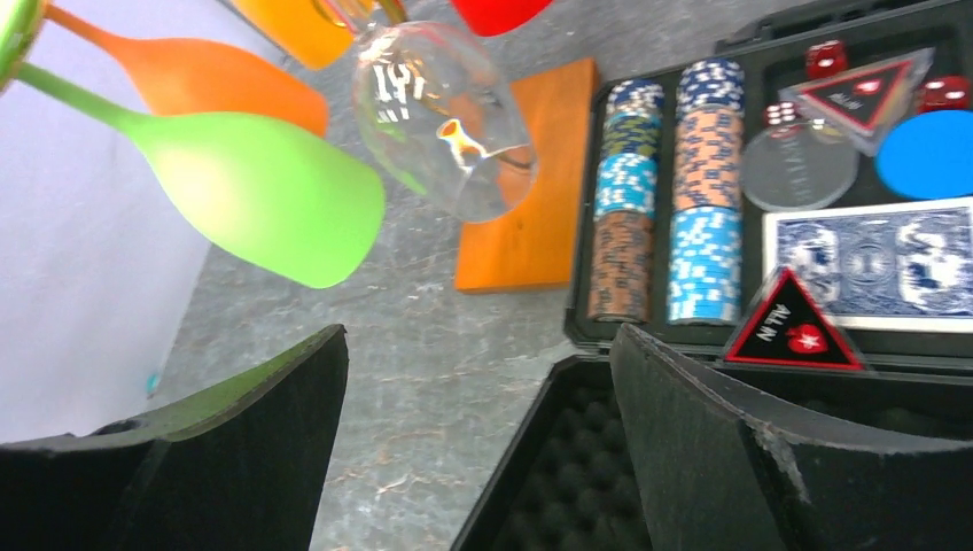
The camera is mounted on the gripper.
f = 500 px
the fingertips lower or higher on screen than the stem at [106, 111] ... lower
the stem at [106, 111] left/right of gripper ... left
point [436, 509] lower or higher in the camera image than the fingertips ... lower
